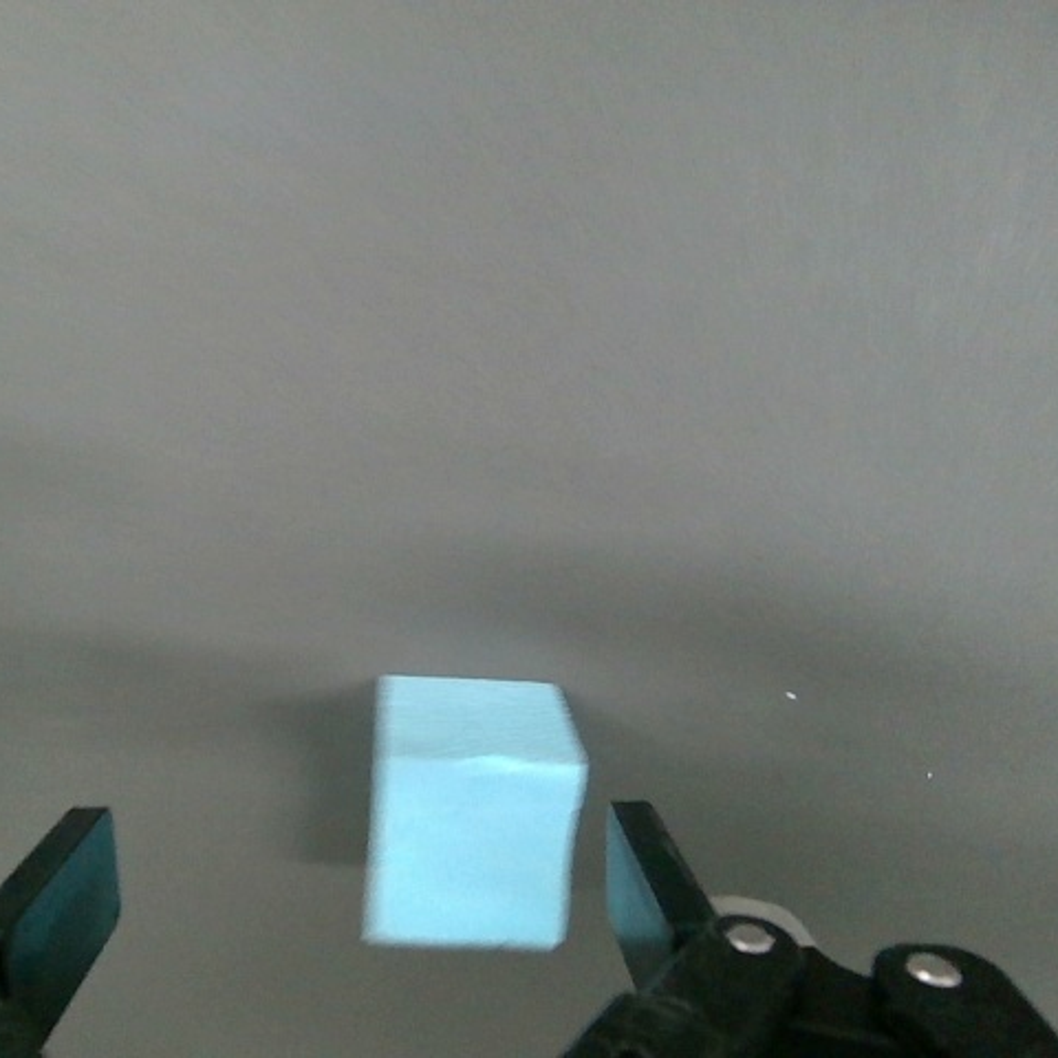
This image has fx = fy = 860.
A ruler laid along the blue block would read about 8 centimeters.
To fit around the blue block, the fingers should spread 6 centimeters.
The distance from the camera to the blue block comes out to 23 centimeters.
